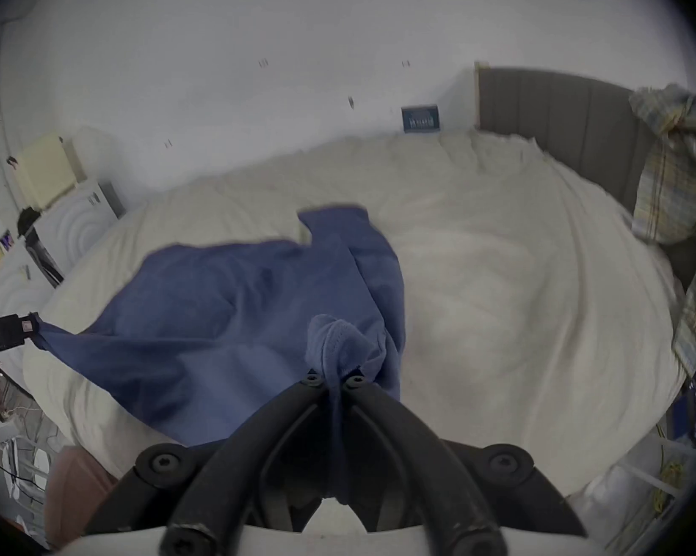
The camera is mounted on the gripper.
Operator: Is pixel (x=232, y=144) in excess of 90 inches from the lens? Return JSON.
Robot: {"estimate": false}
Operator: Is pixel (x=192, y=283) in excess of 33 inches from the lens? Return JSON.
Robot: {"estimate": false}
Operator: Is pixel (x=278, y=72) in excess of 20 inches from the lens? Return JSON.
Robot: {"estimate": true}
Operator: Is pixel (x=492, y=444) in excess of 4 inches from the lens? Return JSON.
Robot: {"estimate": true}
